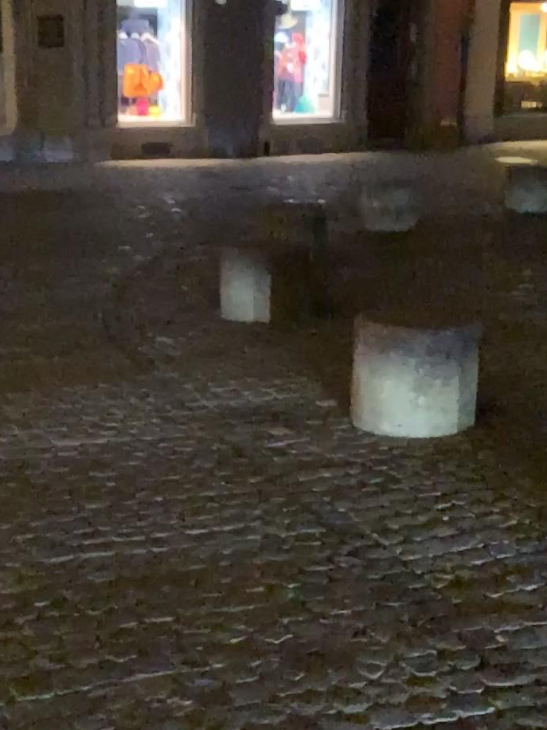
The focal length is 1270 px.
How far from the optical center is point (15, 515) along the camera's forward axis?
3.88m

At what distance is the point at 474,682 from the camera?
295 centimetres

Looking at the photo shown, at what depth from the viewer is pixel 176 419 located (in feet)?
16.3

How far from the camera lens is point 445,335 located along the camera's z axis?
5.03 meters

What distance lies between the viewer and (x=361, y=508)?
4062mm

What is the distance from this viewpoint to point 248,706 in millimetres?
2774

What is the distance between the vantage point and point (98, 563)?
3533 mm
